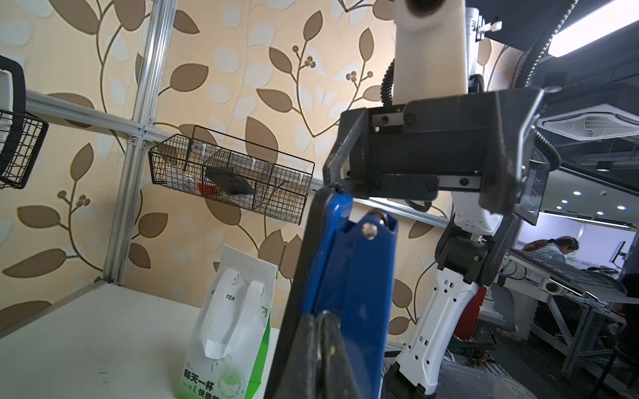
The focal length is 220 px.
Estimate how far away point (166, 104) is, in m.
0.643
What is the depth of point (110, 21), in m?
0.496
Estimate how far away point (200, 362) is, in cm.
38.0
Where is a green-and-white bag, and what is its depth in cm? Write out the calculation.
Position in the image: (238, 332)
Edges: (196, 319), (262, 339)
Apparent span = sqrt((262 - 196)^2 + (339 - 319)^2) = 69 px
Real span ≈ 11.9 cm
Depth = focal length * real span / apparent span = 220 * 11.9 / 69 = 37.9 cm
